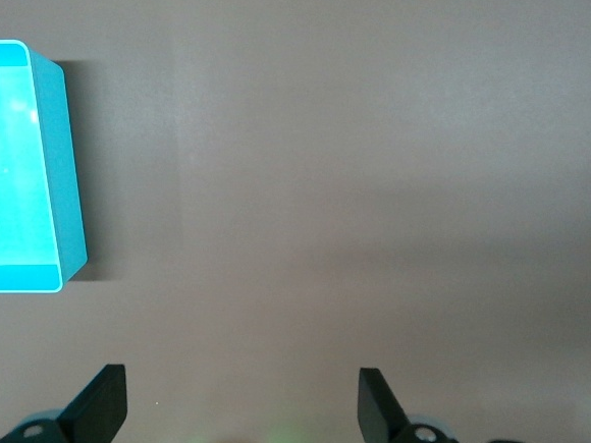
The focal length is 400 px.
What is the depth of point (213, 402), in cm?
69.8
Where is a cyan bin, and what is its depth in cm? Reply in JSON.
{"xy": [10, 211], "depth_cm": 61.8}
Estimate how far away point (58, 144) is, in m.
0.545
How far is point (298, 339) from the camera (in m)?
0.667
